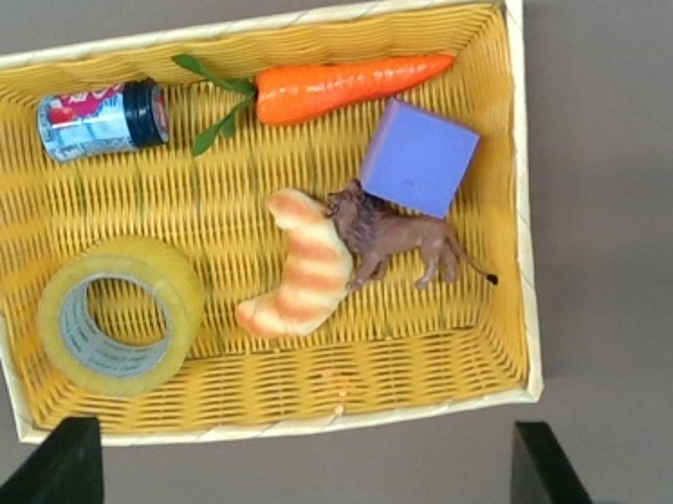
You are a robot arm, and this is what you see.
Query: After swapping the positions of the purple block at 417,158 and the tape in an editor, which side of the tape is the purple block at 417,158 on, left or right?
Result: left
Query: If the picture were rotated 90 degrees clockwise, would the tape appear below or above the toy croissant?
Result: above
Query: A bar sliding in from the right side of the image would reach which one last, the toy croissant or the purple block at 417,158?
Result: the toy croissant
